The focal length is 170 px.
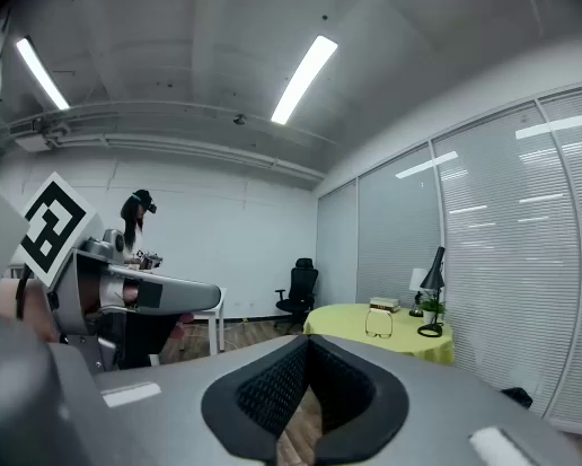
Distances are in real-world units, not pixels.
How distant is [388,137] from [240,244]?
273.0 cm

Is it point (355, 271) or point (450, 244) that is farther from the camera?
point (355, 271)

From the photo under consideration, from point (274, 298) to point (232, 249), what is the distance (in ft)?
3.71

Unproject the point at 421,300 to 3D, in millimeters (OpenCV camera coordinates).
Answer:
(1007, 518, 1035)

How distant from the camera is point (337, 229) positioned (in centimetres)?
261.4

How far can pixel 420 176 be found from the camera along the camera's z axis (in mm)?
1405

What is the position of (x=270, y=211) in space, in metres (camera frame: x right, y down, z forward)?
(-0.387, -0.397, 3.148)

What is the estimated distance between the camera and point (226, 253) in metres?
2.77

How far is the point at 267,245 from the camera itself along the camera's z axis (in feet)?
9.97

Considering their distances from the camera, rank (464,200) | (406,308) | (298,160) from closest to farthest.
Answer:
1. (464,200)
2. (406,308)
3. (298,160)

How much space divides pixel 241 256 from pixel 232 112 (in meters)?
2.38

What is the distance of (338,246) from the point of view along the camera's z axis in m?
2.54

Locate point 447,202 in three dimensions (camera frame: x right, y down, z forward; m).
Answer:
(1.348, -0.296, 1.128)

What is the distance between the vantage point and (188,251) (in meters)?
2.56

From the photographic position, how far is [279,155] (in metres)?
3.14

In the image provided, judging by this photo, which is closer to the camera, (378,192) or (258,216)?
(378,192)

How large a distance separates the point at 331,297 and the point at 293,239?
127.1 centimetres

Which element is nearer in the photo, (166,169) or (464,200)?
(464,200)

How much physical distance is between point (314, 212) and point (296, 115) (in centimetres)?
187.0

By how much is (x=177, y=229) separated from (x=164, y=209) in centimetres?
41.0

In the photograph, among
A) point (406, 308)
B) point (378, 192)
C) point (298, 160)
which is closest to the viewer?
point (406, 308)

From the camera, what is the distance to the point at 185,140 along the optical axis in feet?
7.31

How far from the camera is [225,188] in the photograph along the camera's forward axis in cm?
290.9
